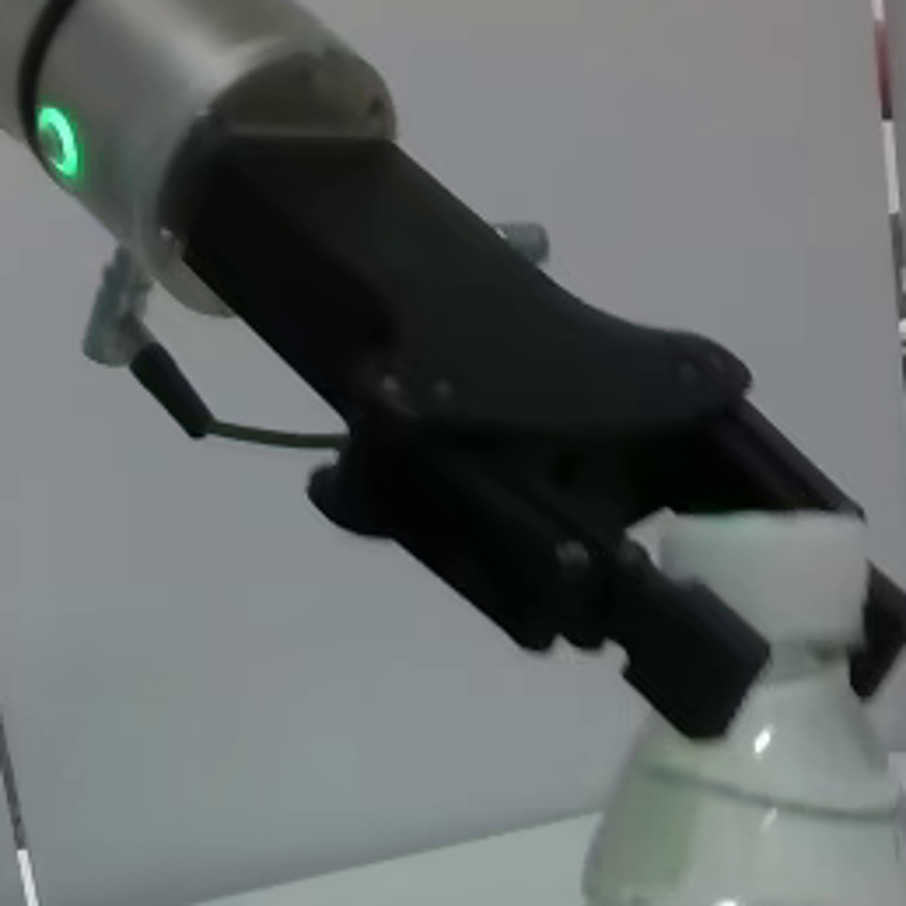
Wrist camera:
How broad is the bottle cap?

1.8 cm

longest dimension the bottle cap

3.0 cm

